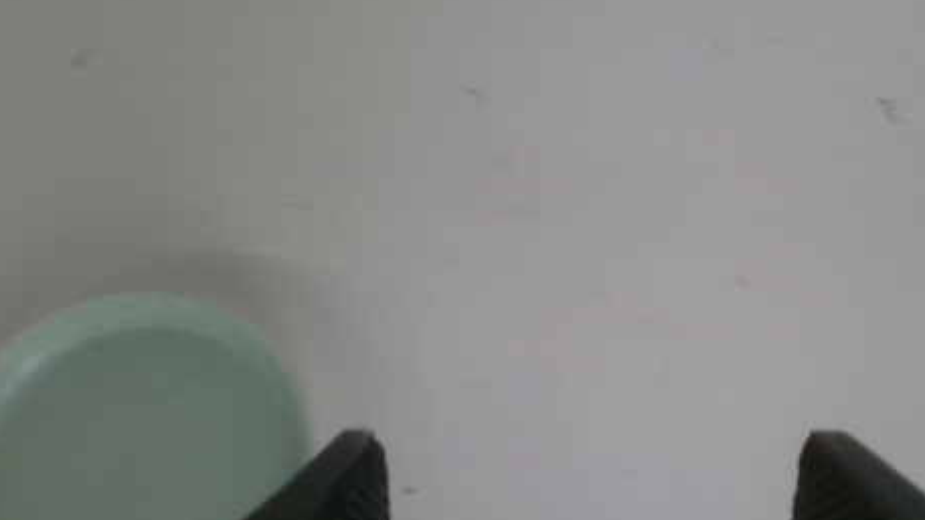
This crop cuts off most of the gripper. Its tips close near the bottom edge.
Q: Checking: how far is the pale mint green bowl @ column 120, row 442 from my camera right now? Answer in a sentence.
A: It's 0.444 metres away.
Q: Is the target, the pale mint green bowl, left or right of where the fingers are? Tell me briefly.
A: My answer: left.
